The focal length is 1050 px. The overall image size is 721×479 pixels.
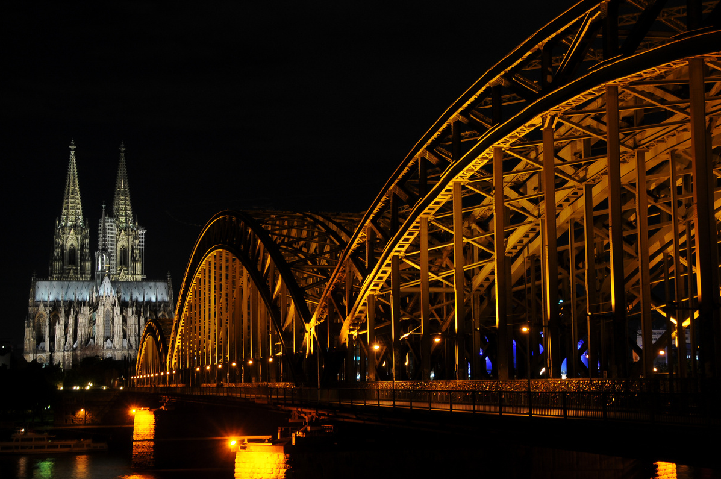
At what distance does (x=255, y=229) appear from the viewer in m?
71.7

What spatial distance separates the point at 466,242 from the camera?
44638 millimetres

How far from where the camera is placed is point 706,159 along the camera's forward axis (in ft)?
73.8

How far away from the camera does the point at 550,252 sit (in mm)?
28744

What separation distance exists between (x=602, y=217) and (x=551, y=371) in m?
26.1

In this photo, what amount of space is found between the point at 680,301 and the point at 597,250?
16221 mm

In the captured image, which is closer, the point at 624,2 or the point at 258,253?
the point at 624,2

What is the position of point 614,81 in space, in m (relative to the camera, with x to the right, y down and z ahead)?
(6.57, -4.10, 27.01)

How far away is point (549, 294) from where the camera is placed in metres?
29.2

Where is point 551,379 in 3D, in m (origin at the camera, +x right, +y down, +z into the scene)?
(4.94, 3.63, 27.14)

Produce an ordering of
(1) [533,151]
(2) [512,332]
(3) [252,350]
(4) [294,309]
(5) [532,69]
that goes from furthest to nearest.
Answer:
(3) [252,350]
(4) [294,309]
(2) [512,332]
(1) [533,151]
(5) [532,69]

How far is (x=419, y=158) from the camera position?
136ft

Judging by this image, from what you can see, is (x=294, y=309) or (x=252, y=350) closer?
(x=294, y=309)

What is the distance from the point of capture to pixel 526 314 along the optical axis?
159 ft

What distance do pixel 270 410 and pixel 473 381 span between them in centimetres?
2382

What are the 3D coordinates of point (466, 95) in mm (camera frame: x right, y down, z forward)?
(3658, -4966, 36012)

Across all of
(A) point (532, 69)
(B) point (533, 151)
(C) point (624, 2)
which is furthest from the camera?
(B) point (533, 151)

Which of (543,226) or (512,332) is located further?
(512,332)

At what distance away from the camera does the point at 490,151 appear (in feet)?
113

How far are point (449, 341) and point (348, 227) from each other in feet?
52.4

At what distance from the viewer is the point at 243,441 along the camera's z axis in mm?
38115

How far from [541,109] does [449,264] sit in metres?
21.5

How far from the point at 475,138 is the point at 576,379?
1312 centimetres
